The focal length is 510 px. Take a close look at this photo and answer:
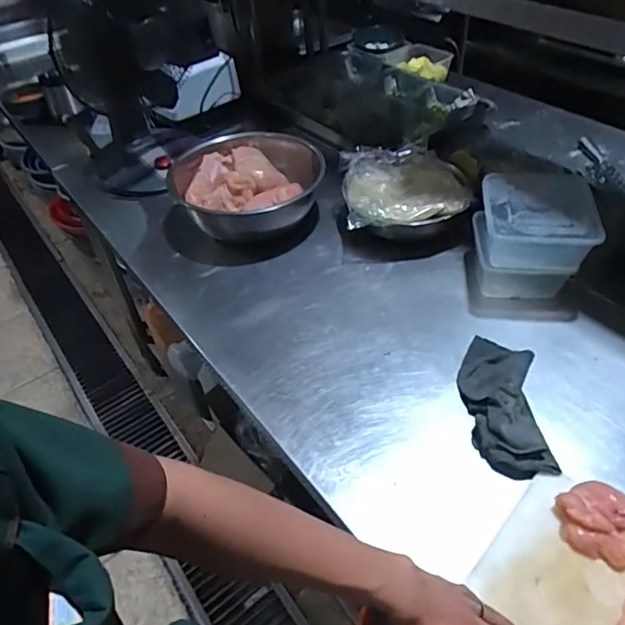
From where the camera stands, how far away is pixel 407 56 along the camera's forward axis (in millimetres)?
1648

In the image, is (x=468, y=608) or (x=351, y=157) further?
(x=351, y=157)

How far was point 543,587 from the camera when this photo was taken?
57.7 centimetres

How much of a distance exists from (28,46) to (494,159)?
159.5 cm

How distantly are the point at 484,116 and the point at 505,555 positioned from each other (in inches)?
43.70

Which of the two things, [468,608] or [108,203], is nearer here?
[468,608]

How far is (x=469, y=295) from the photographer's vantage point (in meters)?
0.941

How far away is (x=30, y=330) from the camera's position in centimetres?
233.1

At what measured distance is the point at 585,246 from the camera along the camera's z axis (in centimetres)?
78.9

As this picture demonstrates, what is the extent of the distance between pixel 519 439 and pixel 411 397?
16.4 cm

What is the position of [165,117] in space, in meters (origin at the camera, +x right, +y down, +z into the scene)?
(-0.393, -0.522, 1.376)

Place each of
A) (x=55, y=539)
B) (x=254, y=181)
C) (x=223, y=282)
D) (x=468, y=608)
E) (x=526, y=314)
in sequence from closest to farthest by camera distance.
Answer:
1. (x=55, y=539)
2. (x=468, y=608)
3. (x=526, y=314)
4. (x=223, y=282)
5. (x=254, y=181)

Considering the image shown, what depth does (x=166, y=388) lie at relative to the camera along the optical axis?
74.19 inches

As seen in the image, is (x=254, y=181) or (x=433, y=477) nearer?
(x=433, y=477)

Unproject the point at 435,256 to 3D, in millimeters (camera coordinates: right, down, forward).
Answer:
(246, -112, 1023)

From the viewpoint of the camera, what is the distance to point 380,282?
0.969 m

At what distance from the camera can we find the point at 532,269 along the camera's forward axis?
2.795ft

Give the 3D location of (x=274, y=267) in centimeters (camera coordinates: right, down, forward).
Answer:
(-7.5, -9.0, 101.8)

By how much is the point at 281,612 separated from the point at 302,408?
84.6cm

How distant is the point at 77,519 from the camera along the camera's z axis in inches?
11.43

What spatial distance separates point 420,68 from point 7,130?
6.113 ft

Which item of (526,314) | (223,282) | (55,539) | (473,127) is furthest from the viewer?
(473,127)

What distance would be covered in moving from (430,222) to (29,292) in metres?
2.114
